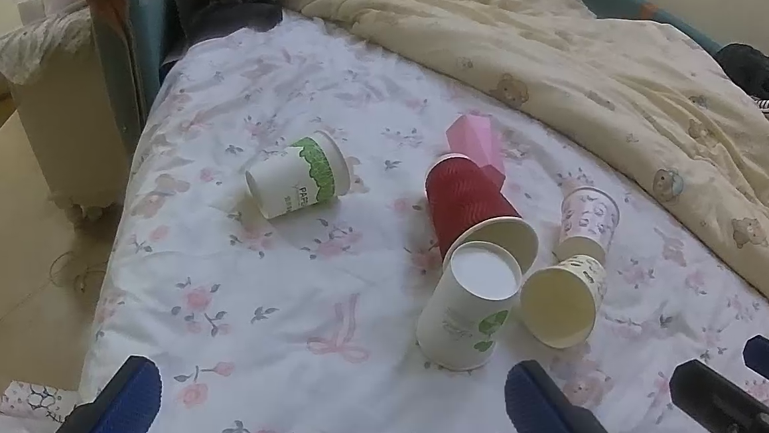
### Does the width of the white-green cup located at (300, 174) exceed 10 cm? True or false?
False

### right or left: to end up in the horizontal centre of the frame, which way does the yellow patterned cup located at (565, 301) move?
Left

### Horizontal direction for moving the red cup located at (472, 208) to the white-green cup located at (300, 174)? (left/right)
Left

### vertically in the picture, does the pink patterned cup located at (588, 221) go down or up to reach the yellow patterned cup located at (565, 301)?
Down

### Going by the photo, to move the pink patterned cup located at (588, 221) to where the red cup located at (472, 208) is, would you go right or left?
Left

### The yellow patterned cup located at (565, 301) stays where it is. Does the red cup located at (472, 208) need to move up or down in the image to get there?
Down

